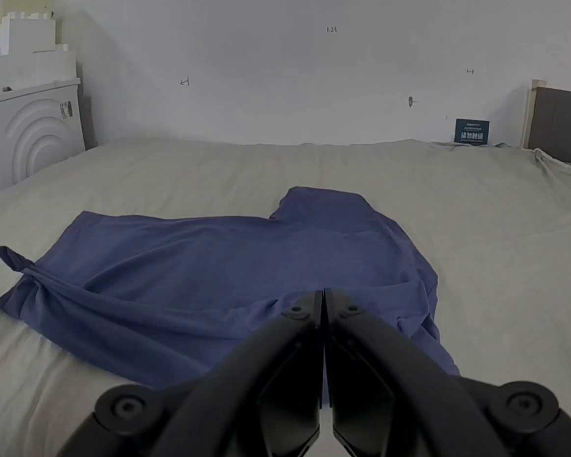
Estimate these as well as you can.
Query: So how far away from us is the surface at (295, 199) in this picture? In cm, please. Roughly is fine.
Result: roughly 51 cm
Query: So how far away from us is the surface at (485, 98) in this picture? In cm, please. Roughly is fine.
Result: roughly 88 cm
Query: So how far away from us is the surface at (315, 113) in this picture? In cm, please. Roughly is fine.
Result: roughly 104 cm
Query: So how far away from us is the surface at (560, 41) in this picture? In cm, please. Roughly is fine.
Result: roughly 64 cm
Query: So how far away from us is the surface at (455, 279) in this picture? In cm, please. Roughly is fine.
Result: roughly 35 cm
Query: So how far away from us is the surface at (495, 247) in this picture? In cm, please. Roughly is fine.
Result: roughly 39 cm
